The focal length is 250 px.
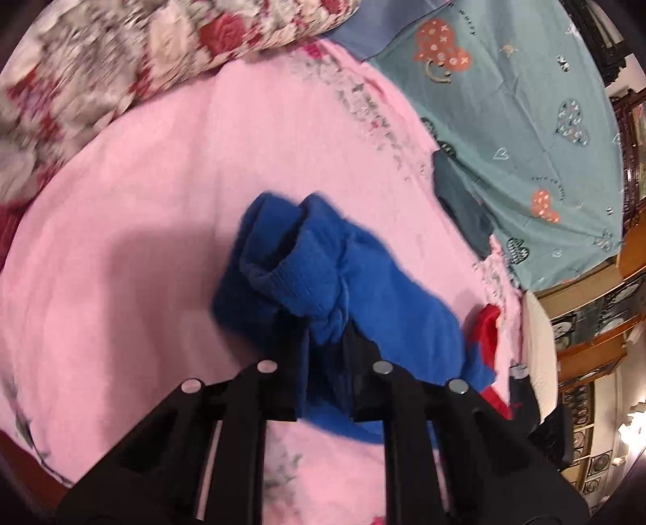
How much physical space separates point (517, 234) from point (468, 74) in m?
0.584

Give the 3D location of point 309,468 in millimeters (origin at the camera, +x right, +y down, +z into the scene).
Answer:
(-9, 144, 124)

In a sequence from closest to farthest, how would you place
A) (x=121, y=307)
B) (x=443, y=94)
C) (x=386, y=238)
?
1. (x=121, y=307)
2. (x=386, y=238)
3. (x=443, y=94)

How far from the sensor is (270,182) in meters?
0.205

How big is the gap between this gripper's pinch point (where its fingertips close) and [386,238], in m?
0.183

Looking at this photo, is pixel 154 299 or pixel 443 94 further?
pixel 443 94

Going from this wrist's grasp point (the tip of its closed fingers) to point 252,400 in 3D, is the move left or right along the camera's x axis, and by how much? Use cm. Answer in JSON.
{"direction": "left", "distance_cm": 2.0}

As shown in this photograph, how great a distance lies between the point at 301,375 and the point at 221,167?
0.546 feet

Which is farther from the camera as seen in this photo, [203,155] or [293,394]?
[203,155]

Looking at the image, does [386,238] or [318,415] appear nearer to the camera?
[318,415]

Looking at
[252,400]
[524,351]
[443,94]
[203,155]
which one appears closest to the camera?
[252,400]

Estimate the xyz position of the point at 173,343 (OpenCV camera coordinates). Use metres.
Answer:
(-0.081, 0.046, 0.111)

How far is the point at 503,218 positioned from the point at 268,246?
2.714 ft

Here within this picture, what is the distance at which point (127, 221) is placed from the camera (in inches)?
4.54

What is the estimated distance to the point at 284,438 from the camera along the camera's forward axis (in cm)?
12.5

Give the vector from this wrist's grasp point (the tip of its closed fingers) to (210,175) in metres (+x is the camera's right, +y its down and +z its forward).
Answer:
(-0.083, -0.097, 0.035)

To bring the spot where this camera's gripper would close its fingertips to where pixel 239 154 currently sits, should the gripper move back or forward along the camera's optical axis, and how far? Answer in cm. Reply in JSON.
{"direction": "forward", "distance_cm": 6.1}

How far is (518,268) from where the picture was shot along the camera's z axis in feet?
2.556

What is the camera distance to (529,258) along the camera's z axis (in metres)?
0.749

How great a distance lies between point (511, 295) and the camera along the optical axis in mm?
766

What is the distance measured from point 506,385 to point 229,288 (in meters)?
0.801

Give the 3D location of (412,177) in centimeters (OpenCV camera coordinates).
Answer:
(16.3, -14.5, 41.4)

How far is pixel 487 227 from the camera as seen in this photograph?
1.793 feet

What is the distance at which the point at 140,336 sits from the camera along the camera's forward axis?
10.0 centimetres

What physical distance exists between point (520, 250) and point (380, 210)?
0.823m

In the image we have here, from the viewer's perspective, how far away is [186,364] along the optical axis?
0.110 metres

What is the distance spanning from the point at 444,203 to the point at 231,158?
0.421m
